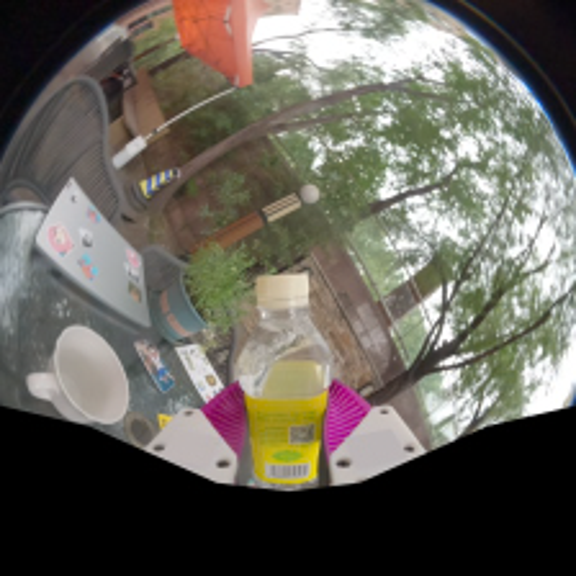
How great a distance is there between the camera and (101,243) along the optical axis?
12.13 inches

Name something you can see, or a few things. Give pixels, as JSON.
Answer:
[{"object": "white cup", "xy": [86, 376]}, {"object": "clear plastic bottle", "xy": [286, 381]}, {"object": "worktop", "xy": [42, 309]}]

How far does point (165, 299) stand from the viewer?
0.461m

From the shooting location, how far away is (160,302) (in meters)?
0.463

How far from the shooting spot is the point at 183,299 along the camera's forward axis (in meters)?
0.451

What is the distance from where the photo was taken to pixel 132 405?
0.803ft
